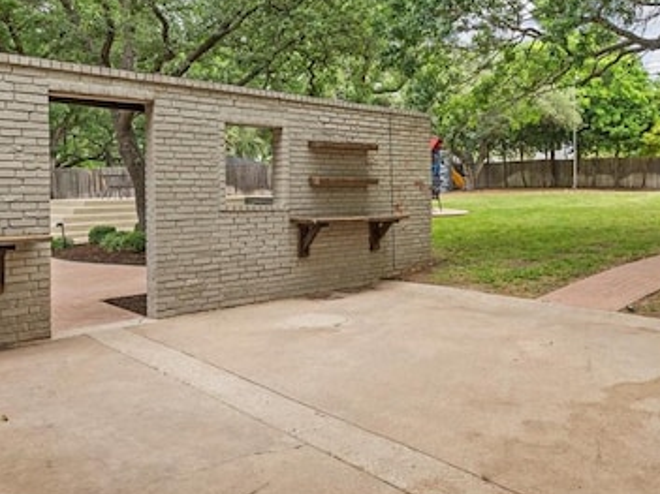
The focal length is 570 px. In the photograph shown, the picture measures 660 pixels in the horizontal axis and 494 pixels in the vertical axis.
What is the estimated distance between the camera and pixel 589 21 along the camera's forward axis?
788 cm

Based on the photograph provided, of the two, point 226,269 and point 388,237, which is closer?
point 226,269

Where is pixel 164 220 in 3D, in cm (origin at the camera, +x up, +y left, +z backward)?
(28, 163, -597)

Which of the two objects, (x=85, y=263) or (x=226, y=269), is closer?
(x=226, y=269)

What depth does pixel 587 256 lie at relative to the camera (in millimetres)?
8533

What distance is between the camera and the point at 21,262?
5.23 m

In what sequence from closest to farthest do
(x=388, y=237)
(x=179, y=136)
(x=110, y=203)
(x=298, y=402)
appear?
(x=298, y=402) < (x=179, y=136) < (x=388, y=237) < (x=110, y=203)

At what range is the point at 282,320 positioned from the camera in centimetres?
595

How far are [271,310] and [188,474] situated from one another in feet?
11.9

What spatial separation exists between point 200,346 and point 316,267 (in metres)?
2.59

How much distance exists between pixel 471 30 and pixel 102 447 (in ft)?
26.1

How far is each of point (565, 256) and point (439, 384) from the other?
5629 mm

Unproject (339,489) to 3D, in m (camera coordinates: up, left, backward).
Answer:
(-1.05, -0.05, -2.61)

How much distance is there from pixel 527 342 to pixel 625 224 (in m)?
8.26

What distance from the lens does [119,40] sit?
1158 centimetres

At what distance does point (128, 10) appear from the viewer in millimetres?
9825

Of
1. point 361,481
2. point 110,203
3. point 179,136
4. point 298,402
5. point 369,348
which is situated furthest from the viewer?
point 110,203

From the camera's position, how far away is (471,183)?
3075 cm

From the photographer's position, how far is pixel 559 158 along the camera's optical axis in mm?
30782

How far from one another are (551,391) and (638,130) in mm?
28018

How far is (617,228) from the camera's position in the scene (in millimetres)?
11120

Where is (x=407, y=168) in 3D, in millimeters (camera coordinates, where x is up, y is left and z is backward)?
(1180, -1159, -8377)

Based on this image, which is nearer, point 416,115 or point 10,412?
point 10,412
